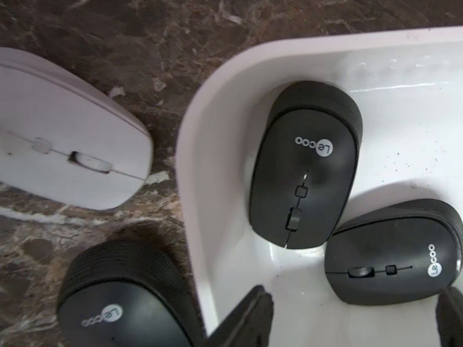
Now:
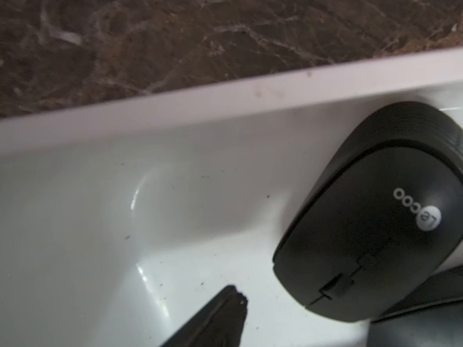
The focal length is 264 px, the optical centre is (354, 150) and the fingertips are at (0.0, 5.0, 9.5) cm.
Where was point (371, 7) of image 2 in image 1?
[421, 15]
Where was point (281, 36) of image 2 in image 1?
[365, 28]
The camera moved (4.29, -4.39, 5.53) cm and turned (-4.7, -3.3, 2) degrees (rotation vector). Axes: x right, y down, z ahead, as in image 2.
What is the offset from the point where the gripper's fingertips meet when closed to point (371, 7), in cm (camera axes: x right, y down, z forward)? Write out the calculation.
In image 1: (421, 15)
Lens distortion: small
With the camera's turn undone = (421, 15) rotated by (4.7, 3.3, -2) degrees = (436, -19)
Shift in x = 436 - 371 = 65 px
Pixels from centre = 436 - 354 = 82 px
Depth = (focal length × move right - pixels from centre × move ahead) / shift = (264 × 4.29 - 82 × 5.53) / 65 = (1132.56 - 453.46) / 65 = 679.1 / 65 = 10.4 cm
Right of the camera ≈ 0.7 cm
Down from the camera ≈ -5.3 cm
From the fingertips = (right, down, depth) - fingertips = (0.7, -5.3, 10.4) - (0.0, 5.0, 9.5) = (0.7, -10.3, 0.9) cm
Between the fingers? no
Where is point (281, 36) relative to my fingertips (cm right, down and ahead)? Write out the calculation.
In image 1: (365, 28)
Lens distortion: small
With the camera's turn undone = (365, 28) rotated by (4.7, 3.3, -2) degrees = (376, -1)
Shift in x = 376 - 281 = 95 px
Pixels from centre = 376 - 354 = 22 px
Depth = (focal length × move right - pixels from centre × move ahead) / shift = (264 × 4.29 - 22 × 5.53) / 95 = (1132.56 - 121.66) / 95 = 1010.9 / 95 = 10.6 cm
Right of the camera ≈ -2.9 cm
Down from the camera ≈ -4.3 cm
From the fingertips = (right, down, depth) - fingertips = (-2.9, -4.3, 10.6) - (0.0, 5.0, 9.5) = (-2.9, -9.3, 1.1) cm
Between the fingers? no
